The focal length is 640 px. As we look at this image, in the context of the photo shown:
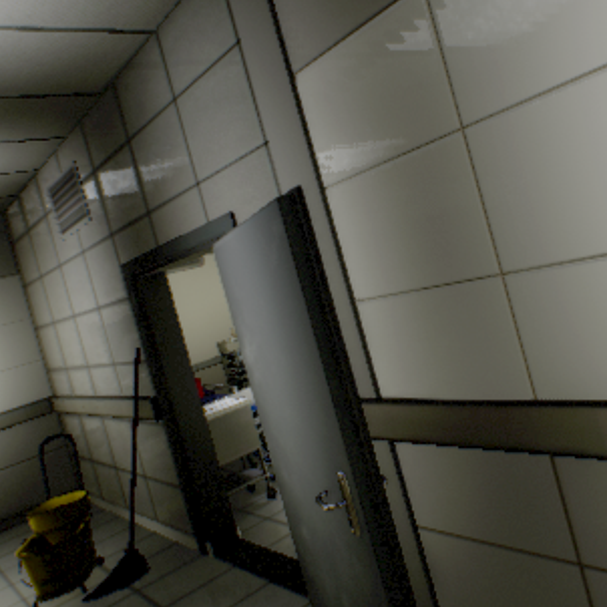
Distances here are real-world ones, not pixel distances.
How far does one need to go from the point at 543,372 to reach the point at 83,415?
603cm

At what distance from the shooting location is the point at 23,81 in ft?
13.3

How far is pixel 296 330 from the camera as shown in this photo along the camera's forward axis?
2395 mm

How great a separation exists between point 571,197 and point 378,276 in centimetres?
100

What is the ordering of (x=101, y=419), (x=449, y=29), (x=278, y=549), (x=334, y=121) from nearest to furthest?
(x=449, y=29), (x=334, y=121), (x=278, y=549), (x=101, y=419)

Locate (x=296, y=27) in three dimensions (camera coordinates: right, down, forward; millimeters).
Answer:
(-16, -1150, 2626)

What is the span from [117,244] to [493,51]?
3797 mm

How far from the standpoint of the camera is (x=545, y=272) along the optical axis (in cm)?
189

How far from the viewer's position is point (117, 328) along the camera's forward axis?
18.4ft

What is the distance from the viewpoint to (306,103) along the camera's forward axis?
2706 mm

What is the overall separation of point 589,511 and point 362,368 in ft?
3.67

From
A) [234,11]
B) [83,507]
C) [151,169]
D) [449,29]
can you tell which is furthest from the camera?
[83,507]

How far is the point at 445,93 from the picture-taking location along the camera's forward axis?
2039 mm

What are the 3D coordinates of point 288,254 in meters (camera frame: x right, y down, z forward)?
(-0.03, -0.18, 2.22)

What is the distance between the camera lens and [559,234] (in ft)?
5.92

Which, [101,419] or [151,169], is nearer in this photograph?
[151,169]

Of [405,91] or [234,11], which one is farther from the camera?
[234,11]

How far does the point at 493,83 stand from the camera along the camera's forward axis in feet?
6.11

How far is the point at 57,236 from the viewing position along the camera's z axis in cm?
641

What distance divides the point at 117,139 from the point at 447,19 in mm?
3134

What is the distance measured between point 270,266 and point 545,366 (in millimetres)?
1084

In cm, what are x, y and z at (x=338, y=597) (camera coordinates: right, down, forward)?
(19, 126, 295)

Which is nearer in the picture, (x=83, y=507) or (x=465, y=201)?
(x=465, y=201)
